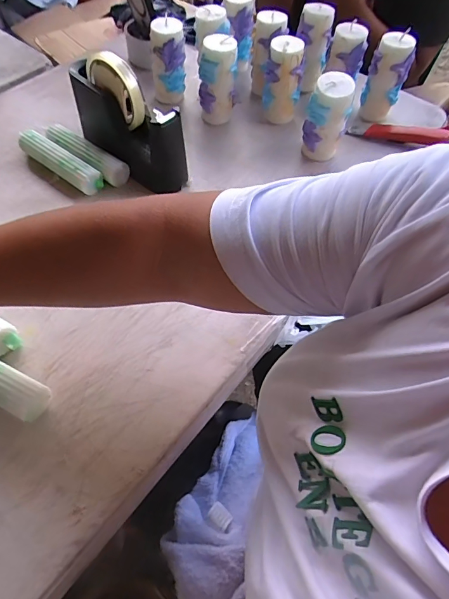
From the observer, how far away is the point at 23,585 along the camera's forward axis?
0.309 meters

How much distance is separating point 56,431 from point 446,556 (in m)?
0.316

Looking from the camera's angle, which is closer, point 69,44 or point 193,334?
point 193,334

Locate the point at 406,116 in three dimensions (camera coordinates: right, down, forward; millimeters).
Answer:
(291, -293, 648)

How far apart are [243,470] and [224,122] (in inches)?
19.64

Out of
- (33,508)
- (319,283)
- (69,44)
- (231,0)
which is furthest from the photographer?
(69,44)

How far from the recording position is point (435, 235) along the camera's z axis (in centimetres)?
19.5

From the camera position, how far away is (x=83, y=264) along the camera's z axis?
0.990 feet

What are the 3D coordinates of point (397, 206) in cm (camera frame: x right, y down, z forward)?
(9.0, -4.8, 21.0)

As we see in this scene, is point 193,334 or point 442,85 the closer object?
point 193,334

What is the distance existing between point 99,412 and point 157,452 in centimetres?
6.6

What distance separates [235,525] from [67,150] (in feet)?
1.700

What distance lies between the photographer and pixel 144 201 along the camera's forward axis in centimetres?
28.9

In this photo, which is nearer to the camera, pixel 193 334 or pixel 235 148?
pixel 193 334

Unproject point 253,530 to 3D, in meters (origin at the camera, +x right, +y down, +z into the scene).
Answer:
(0.021, 0.164, 0.288)

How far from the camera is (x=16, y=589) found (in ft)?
1.008

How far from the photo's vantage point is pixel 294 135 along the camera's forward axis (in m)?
0.608

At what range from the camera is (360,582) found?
0.205 meters

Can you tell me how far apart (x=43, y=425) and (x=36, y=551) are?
0.099m

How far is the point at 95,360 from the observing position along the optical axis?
40.9cm

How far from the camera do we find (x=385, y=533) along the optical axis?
0.193m

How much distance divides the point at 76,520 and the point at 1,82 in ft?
2.291

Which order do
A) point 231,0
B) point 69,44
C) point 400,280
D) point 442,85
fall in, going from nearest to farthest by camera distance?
point 400,280 < point 231,0 < point 69,44 < point 442,85
